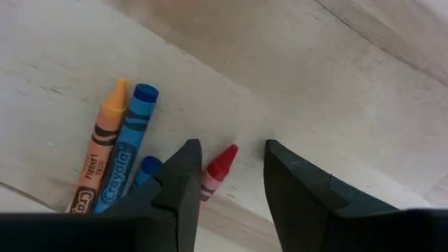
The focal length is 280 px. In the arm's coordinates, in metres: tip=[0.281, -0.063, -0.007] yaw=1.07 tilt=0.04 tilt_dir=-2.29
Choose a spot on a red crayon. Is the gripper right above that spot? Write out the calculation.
Red crayon: at (218, 170)
Going straight down, the gripper lands at: (240, 150)
Offset right in the image: about -0.008 m
Offset up in the image: about -0.008 m
Image right, in the arm's axes = (cos(yaw), sin(yaw)) = (cos(1.07), sin(1.07)) = (0.480, 0.877)
Image up, in the arm's axes = (-sin(yaw), cos(yaw)) = (-0.877, 0.480)
Move = offset right * image right + offset up * image up = -0.008 * (0.480, 0.877) + (-0.008) * (-0.877, 0.480) = (0.003, -0.011) m
New position = tip + move = (0.281, -0.063) + (0.003, -0.011) = (0.284, -0.074) m
Length of the move = sqrt(0.003^2 + (-0.011)^2) = 0.011 m
Lined up (within 0.02 m)? 0.011 < 0.02, so yes
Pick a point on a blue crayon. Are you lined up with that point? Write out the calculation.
Blue crayon: at (125, 154)
Going straight down, the gripper lands at: (240, 150)
Offset right in the image: about -0.044 m
Offset up in the image: about 0.002 m
Image right, in the arm's axes = (cos(yaw), sin(yaw)) = (cos(1.07), sin(1.07)) = (0.480, 0.877)
Image up, in the arm's axes = (-sin(yaw), cos(yaw)) = (-0.877, 0.480)
Move = offset right * image right + offset up * image up = -0.044 * (0.480, 0.877) + 0.002 * (-0.877, 0.480) = (-0.023, -0.038) m
New position = tip + move = (0.281, -0.063) + (-0.023, -0.038) = (0.258, -0.101) m
Length of the move = sqrt((-0.023)^2 + (-0.038)^2) = 0.044 m
Lined up (within 0.02 m)? 0.044 >= 0.02, so no
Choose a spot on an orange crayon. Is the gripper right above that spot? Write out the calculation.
Orange crayon: at (104, 139)
Going straight down, the gripper lands at: (240, 150)
Offset right in the image: about -0.052 m
Offset up in the image: about 0.008 m
Image right, in the arm's axes = (cos(yaw), sin(yaw)) = (cos(1.07), sin(1.07)) = (0.480, 0.877)
Image up, in the arm's axes = (-sin(yaw), cos(yaw)) = (-0.877, 0.480)
Move = offset right * image right + offset up * image up = -0.052 * (0.480, 0.877) + 0.008 * (-0.877, 0.480) = (-0.032, -0.042) m
New position = tip + move = (0.281, -0.063) + (-0.032, -0.042) = (0.249, -0.105) m
Length of the move = sqrt((-0.032)^2 + (-0.042)^2) = 0.053 m
Lined up (within 0.02 m)? 0.053 >= 0.02, so no
